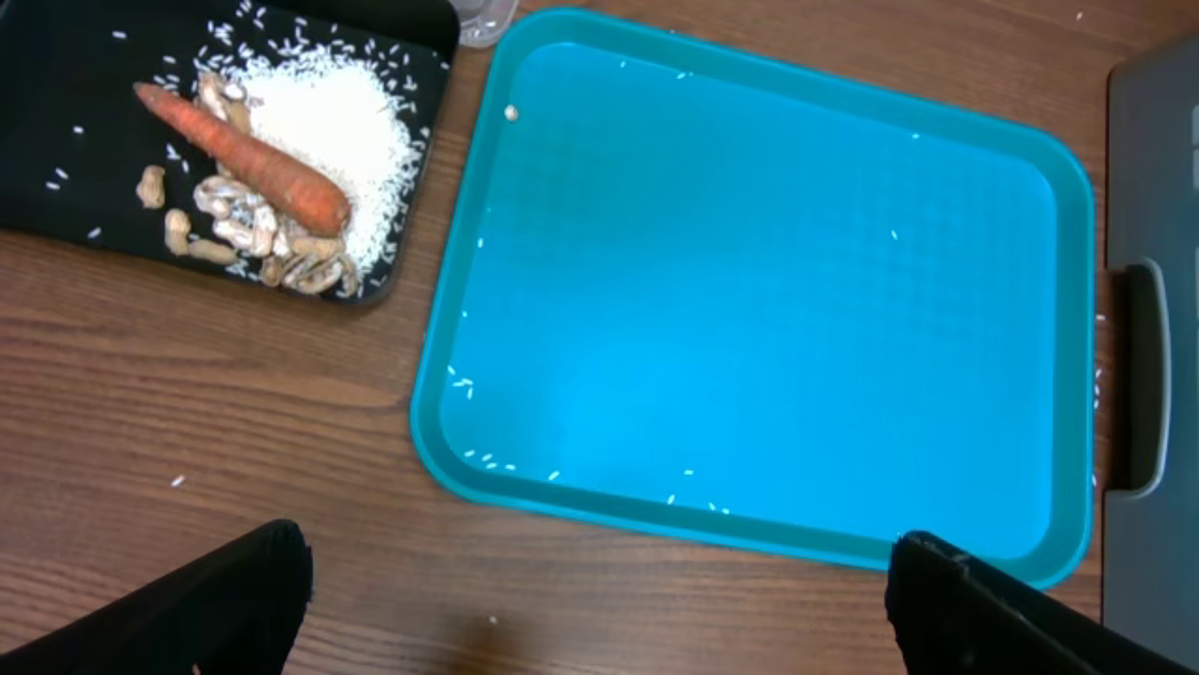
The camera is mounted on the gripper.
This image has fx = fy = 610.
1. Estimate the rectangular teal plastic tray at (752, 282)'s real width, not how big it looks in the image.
415 mm
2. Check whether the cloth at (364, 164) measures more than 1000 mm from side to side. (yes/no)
No cloth in view, so I can't say.
